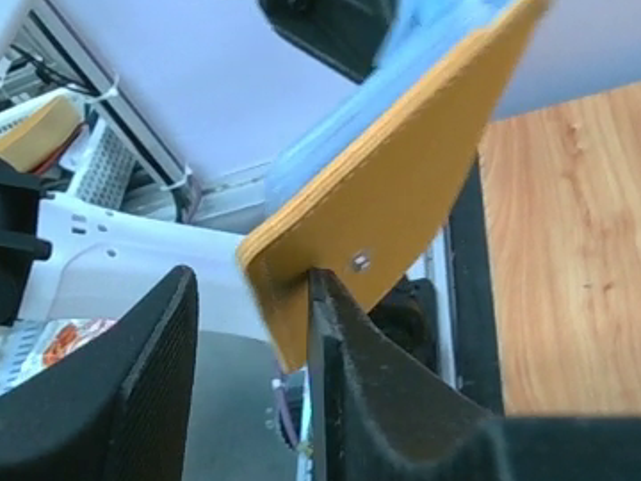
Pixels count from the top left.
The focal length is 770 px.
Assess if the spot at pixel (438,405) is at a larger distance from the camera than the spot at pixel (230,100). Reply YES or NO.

NO.

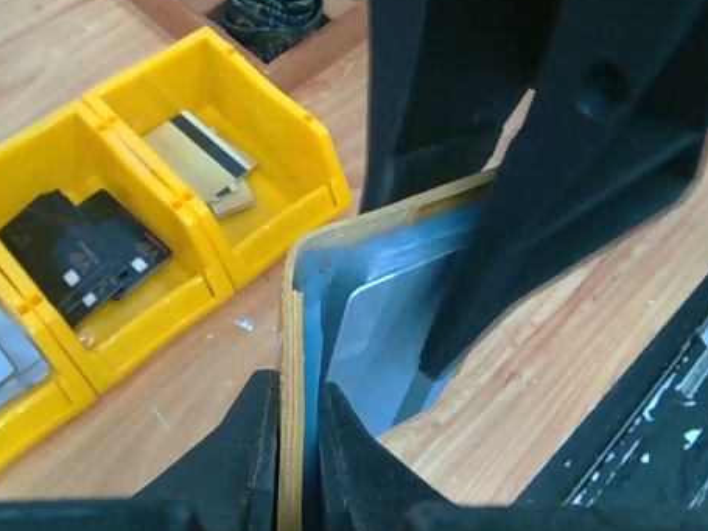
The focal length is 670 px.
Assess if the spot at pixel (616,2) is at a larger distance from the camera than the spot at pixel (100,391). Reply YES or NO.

NO.

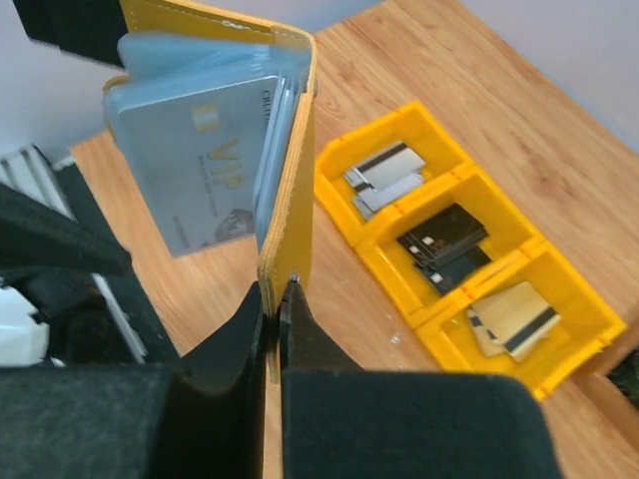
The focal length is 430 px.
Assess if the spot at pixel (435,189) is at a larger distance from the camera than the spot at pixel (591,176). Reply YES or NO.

NO.

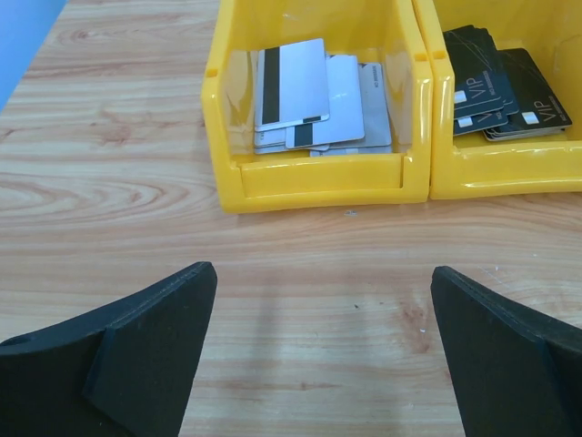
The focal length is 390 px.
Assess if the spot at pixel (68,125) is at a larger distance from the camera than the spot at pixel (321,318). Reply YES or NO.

YES.

